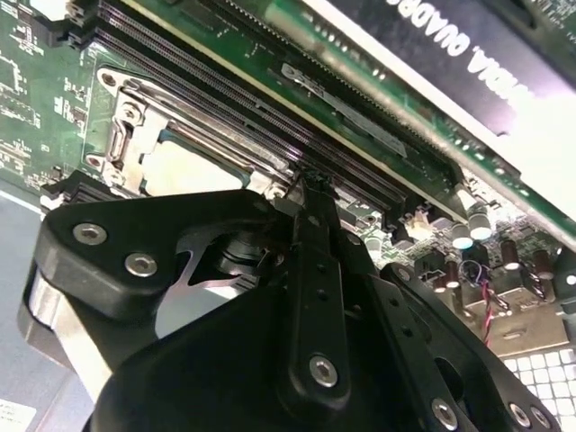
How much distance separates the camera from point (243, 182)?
158 mm

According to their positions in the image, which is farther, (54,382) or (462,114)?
(54,382)

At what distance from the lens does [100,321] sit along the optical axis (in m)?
0.068

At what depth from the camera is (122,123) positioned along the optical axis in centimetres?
14.9

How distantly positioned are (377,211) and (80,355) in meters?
0.122

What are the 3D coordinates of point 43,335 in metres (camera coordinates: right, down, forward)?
(-0.053, 0.026, 0.077)

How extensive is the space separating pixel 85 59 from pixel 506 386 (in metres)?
0.170

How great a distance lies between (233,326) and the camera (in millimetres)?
72

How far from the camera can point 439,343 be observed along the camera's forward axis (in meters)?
0.096

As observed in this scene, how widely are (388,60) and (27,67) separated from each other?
16.0cm

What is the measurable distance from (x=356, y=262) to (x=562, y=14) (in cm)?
8.6

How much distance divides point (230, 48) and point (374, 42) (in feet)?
0.198

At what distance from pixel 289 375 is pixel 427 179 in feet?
0.260

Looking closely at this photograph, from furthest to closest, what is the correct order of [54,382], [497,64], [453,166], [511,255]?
[54,382]
[511,255]
[453,166]
[497,64]

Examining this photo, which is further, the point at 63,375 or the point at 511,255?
the point at 63,375

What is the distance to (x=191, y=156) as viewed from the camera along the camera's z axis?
15.1 cm

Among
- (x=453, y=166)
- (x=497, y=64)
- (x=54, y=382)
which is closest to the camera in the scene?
(x=497, y=64)

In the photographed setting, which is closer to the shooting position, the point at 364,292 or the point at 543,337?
the point at 364,292

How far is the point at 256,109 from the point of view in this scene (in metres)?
0.133

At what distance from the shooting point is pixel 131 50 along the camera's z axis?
124mm

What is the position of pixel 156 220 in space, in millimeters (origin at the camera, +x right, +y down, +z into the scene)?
(-31, 1, 84)

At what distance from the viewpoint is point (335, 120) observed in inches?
3.97

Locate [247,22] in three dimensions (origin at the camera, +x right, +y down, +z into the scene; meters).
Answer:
(-0.012, -0.059, 0.109)
